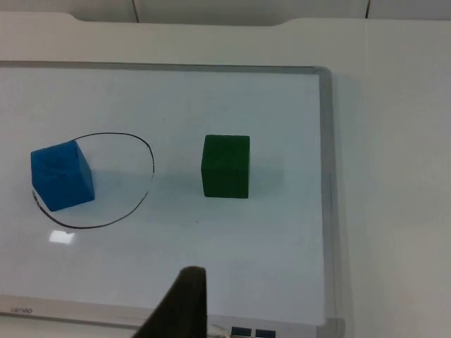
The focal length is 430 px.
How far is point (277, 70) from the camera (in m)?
0.608
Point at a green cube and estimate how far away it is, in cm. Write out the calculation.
Location: (224, 168)
Edges: (224, 197), (226, 135)
Apparent span = √((226 - 224)² + (197 - 135)²) = 62 px
Actual span ≈ 6.7 cm
Depth = focal length × actual span / apparent span = 430 × 6.7 / 62 = 46.5 cm
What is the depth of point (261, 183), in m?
0.480
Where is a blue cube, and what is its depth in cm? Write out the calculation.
Location: (61, 177)
Edges: (52, 145), (69, 206)
Apparent span = √((69 - 52)² + (206 - 145)²) = 63 px
Actual span ≈ 6.8 cm
Depth = focal length × actual span / apparent span = 430 × 6.8 / 63 = 46.4 cm
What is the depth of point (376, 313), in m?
0.381
